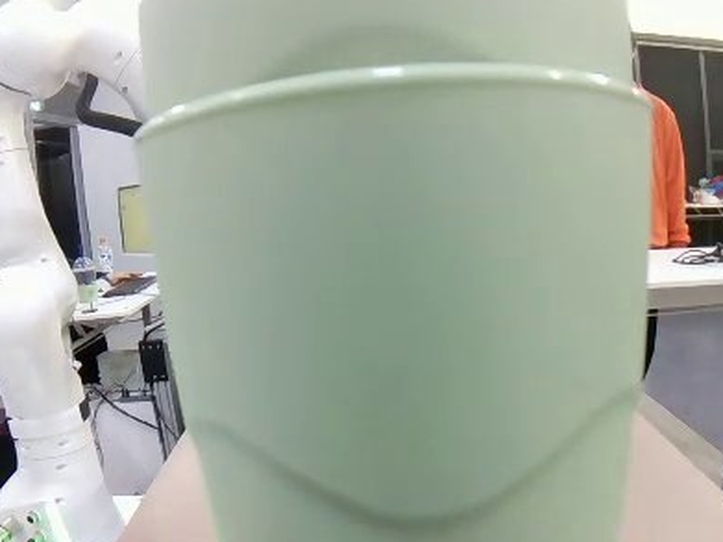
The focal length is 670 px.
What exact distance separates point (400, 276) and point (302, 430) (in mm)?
21

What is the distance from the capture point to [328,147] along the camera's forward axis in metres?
0.064

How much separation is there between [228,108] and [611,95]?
4.1 cm

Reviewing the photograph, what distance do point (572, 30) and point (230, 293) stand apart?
0.155ft

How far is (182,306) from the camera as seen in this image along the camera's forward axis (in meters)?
0.079

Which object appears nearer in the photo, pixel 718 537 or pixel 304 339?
pixel 304 339

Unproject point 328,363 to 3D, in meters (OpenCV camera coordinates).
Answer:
(-0.003, 0.010, 0.069)

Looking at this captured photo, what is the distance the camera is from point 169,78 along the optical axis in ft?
0.247

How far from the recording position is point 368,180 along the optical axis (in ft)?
0.211

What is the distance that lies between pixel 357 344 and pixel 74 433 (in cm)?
103.1

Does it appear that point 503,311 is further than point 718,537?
No

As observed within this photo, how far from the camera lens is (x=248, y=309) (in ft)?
0.235

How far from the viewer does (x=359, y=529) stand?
0.242 feet

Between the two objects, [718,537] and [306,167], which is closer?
[306,167]

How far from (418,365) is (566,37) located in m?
0.039

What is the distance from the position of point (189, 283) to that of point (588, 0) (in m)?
0.056

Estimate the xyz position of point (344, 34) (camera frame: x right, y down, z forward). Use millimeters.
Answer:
(-2, -24, 66)

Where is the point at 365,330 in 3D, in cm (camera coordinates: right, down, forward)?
(0.0, 0.6, 6.8)

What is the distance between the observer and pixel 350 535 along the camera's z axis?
7.4 centimetres

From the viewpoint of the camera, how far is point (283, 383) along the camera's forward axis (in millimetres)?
72

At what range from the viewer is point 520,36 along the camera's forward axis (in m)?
0.066
